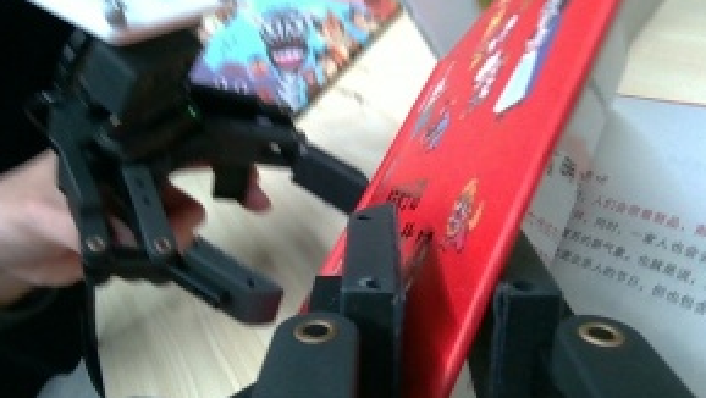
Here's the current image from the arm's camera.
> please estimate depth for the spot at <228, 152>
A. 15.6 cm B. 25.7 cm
B
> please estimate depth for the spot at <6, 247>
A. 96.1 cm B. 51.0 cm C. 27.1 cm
C
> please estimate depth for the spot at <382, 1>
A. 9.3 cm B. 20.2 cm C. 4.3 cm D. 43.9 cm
D
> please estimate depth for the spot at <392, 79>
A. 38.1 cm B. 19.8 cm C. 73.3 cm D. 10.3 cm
A
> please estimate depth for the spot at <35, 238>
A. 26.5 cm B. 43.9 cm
A
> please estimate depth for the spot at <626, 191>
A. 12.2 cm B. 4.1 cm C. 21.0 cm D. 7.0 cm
C
